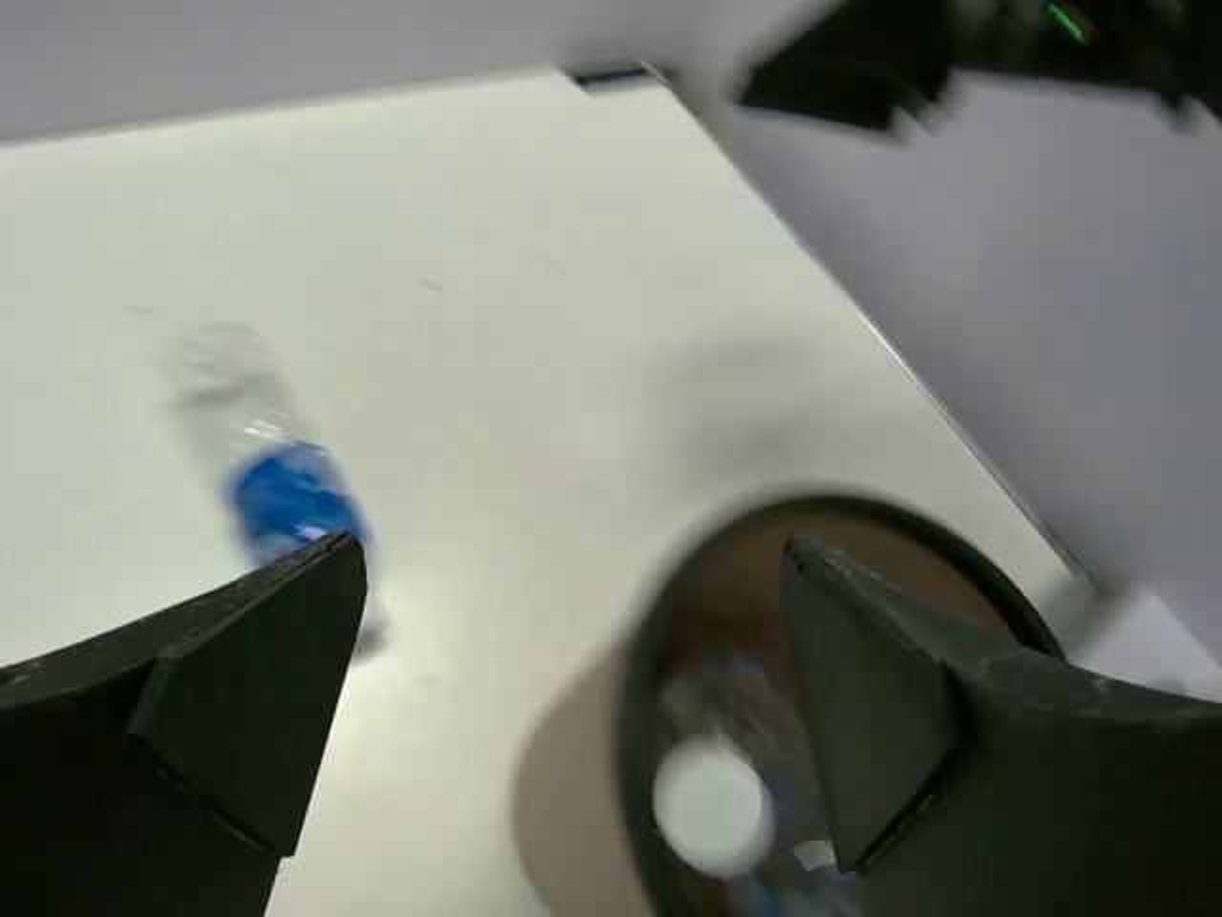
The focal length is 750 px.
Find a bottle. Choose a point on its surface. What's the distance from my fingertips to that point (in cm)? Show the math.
Where the fingertips would meet: pixel (569, 550), depth: about 14.9 cm
Bottle: pixel (281, 486), depth: about 42.3 cm
Ahead = object depth - fingertip depth = 42.3 - 14.9 = 27.4 cm
Right of the fingertips: about -17.3 cm
Down from the fingertips: about -0.5 cm
Straight-line distance = sqrt(ahead^2 + right^2 + down^2) = sqrt(27.4^2 + (-17.3)^2 + (-0.5)^2) = 32.4 cm
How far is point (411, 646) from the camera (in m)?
0.467
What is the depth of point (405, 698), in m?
0.452
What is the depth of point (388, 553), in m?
0.490
